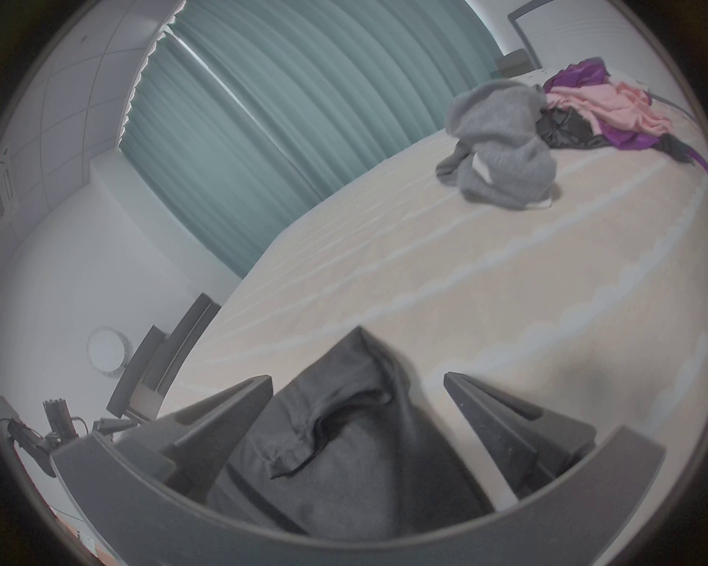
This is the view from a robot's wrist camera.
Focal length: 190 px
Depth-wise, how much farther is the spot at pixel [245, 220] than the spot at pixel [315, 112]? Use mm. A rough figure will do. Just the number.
698

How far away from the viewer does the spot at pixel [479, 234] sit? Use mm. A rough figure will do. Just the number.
162

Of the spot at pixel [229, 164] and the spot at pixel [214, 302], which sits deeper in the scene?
spot at pixel [214, 302]

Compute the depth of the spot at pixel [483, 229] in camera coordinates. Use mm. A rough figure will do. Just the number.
163

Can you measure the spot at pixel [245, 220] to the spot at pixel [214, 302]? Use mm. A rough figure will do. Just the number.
1058

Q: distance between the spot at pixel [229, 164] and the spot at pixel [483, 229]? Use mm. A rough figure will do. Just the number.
1928

